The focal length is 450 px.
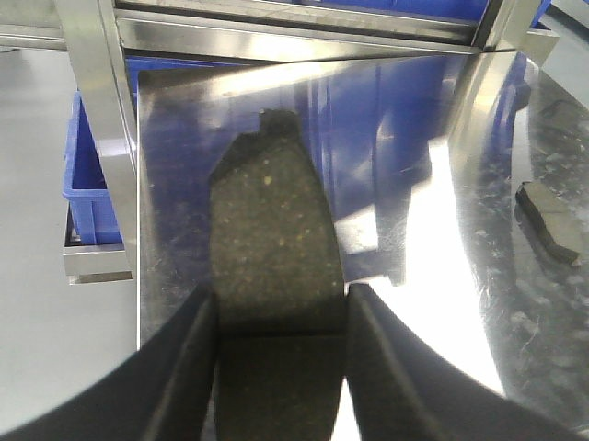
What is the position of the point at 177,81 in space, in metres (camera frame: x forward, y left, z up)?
(0.602, 0.139, 0.158)

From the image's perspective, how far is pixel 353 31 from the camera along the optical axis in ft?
2.313

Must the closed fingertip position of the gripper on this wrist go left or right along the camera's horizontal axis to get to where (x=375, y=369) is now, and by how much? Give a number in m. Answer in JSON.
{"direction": "right", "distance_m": 0.018}

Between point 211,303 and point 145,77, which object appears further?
point 145,77

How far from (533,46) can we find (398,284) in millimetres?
650

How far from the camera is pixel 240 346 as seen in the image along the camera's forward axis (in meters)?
0.112

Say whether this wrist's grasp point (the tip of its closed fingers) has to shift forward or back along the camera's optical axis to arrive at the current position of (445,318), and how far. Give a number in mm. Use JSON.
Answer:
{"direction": "forward", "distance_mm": 259}

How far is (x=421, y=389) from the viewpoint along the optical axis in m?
0.072

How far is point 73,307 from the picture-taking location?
1196 millimetres

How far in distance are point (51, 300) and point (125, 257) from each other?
339 mm

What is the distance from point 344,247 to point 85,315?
38.33 inches

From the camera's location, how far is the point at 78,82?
591mm

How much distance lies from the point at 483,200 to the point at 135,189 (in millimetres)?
528

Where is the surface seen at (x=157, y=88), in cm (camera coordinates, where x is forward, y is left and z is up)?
(58.6, 16.0, 14.4)

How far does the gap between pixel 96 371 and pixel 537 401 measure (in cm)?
100.5

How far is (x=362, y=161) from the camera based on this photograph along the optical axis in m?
0.514

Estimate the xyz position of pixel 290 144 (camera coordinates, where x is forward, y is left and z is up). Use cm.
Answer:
(11.5, -0.2, 1.4)

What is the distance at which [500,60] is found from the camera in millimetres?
724

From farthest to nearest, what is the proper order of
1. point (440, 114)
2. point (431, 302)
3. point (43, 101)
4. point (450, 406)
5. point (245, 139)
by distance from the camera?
point (43, 101) > point (440, 114) > point (431, 302) > point (245, 139) > point (450, 406)

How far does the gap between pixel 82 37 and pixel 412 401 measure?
61.0 cm

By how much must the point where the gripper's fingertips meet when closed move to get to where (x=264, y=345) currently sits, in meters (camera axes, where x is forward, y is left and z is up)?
(-0.008, 0.005, -0.006)

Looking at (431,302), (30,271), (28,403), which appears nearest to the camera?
(431,302)

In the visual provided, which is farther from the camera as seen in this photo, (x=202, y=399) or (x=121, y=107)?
(x=121, y=107)

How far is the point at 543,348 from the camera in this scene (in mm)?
369

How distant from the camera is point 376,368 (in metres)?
0.090

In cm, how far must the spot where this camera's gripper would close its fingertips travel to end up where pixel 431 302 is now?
30.2

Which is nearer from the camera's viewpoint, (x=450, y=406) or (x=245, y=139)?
(x=450, y=406)
